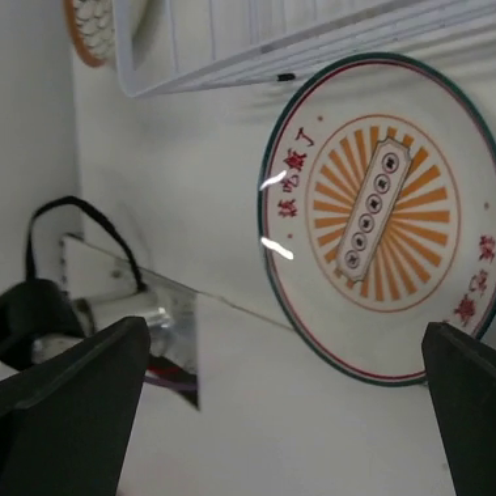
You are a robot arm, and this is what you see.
The lateral correction needed for the sunburst plate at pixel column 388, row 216 is to the right.
Counting only the direction the gripper points, the sunburst plate is ahead of the jaw tips by 14.5 centimeters.
